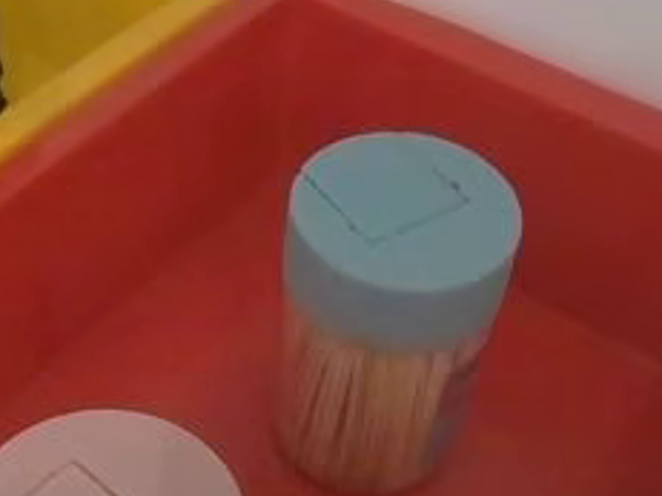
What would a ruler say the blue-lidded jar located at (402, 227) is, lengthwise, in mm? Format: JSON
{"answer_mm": 90}
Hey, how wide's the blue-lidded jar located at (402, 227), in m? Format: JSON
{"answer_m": 0.043}
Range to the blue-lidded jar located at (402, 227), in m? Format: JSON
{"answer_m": 0.238}
